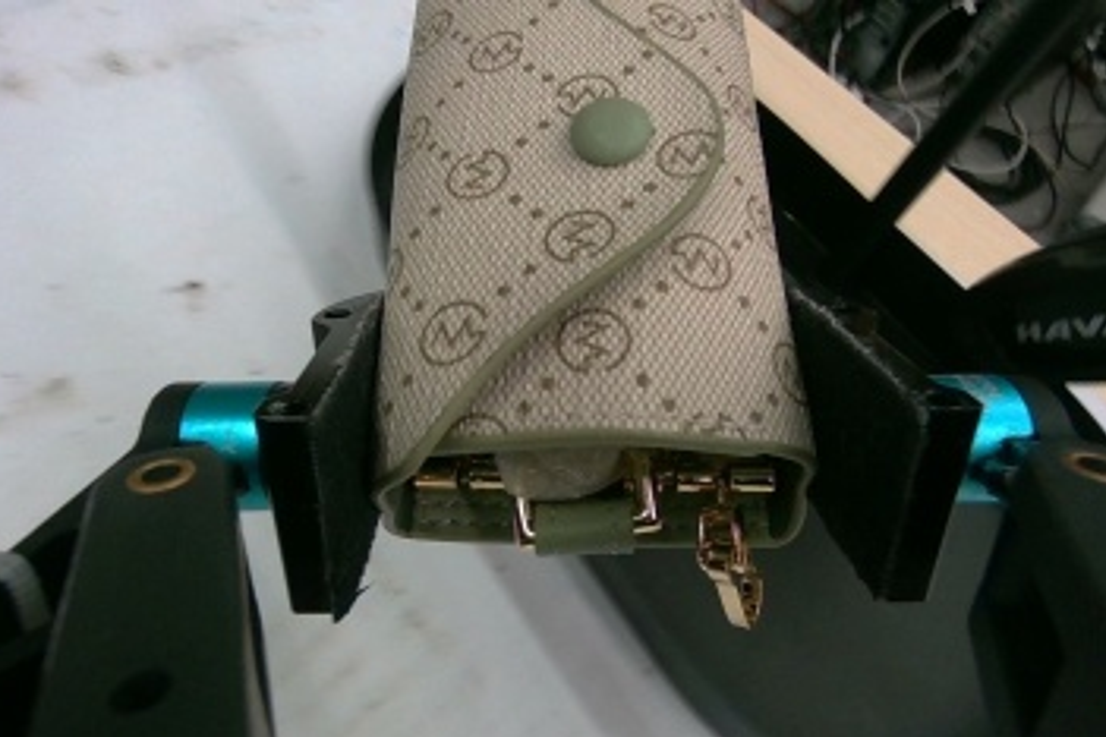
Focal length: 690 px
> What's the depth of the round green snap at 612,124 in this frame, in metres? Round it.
0.09
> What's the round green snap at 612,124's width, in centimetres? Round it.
1
